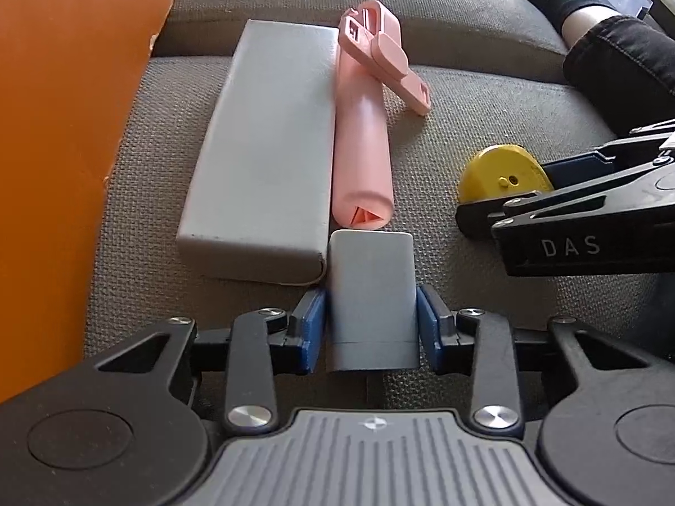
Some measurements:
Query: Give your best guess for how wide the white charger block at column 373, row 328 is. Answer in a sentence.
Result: From the image, the width of the white charger block at column 373, row 328 is estimated at 2.7cm.
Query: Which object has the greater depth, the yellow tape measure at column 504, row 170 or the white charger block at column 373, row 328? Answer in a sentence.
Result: Between the yellow tape measure at column 504, row 170 and the white charger block at column 373, row 328, the object deeper in the scene is the yellow tape measure.
